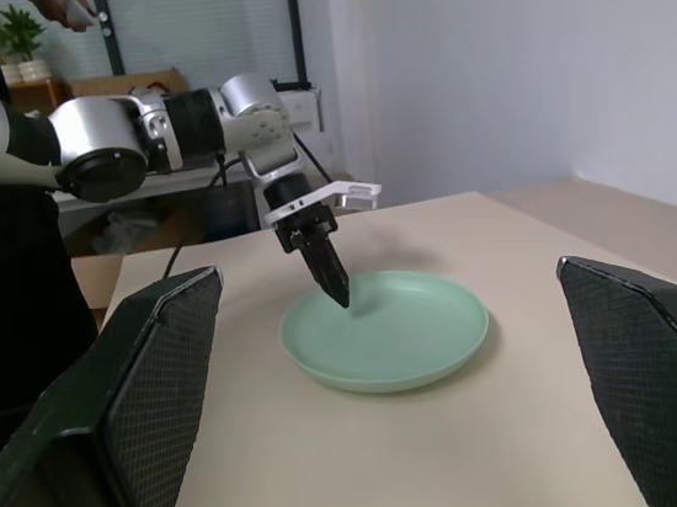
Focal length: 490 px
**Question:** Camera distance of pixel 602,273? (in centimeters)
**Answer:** roughly 8.5 centimeters

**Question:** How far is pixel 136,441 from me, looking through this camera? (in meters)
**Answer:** roughly 0.063 meters

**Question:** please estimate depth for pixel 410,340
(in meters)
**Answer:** roughly 0.440 meters

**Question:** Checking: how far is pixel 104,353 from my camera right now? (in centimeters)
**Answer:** roughly 6.5 centimeters

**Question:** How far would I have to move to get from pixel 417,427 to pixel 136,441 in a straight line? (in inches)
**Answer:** roughly 12.1 inches

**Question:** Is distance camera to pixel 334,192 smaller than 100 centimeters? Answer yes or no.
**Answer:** yes

